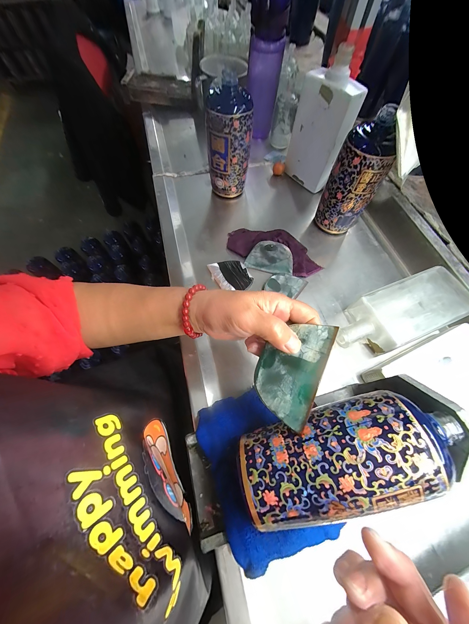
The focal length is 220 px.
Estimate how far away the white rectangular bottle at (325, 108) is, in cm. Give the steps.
Opposite edges: (350, 44), (289, 177)
True size ~ 29.5 cm
Size in pixels = sqrt((350 - 289)**2 + (177 - 44)**2) = 146 px
Depth = focal length * true size / size in pixels = 220 * 29.5 / 146 = 44.5 cm
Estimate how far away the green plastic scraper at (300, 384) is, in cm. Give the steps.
Opposite edges: (328, 325), (291, 430)
True size ~ 10.4 cm
Size in pixels = sqrt((328 - 291)**2 + (430 - 325)**2) = 111 px
Depth = focal length * true size / size in pixels = 220 * 10.4 / 111 = 20.6 cm
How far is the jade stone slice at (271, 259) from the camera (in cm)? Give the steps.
Opposite edges: (245, 259), (292, 269)
True size ~ 8.8 cm
Size in pixels = sqrt((292 - 245)**2 + (269 - 259)**2) = 48 px
Depth = focal length * true size / size in pixels = 220 * 8.8 / 48 = 40.3 cm
